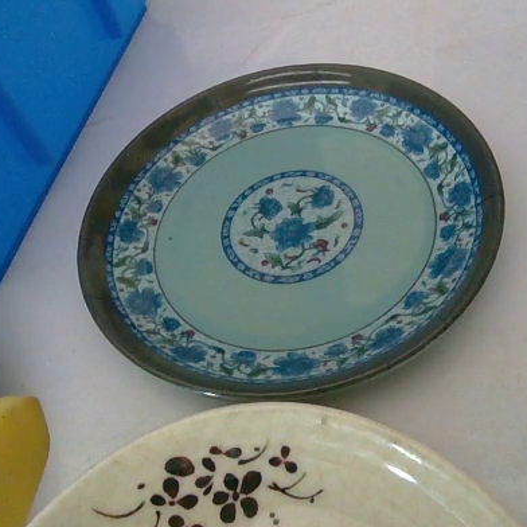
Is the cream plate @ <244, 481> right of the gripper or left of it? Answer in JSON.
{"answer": "left"}
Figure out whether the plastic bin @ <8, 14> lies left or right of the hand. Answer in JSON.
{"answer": "left"}
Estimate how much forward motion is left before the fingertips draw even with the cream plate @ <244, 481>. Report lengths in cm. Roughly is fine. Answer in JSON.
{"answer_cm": 3}
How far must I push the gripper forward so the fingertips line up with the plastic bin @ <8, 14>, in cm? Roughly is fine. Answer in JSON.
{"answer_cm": 14}
